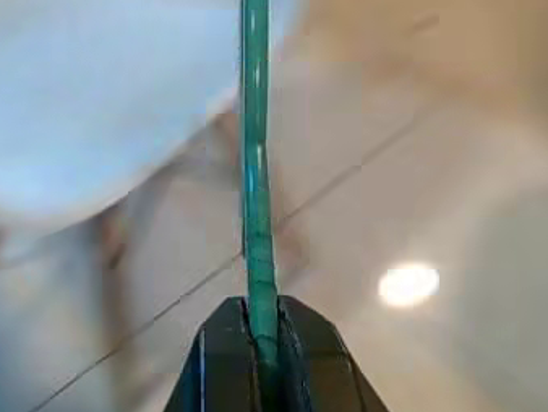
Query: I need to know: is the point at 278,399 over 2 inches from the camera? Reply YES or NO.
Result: YES.
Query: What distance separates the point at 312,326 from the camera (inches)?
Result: 3.6
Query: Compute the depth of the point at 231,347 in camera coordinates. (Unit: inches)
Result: 3.3
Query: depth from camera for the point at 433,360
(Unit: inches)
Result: 33.1
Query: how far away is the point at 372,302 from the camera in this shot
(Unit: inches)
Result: 35.0
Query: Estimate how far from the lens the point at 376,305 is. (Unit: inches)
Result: 35.0
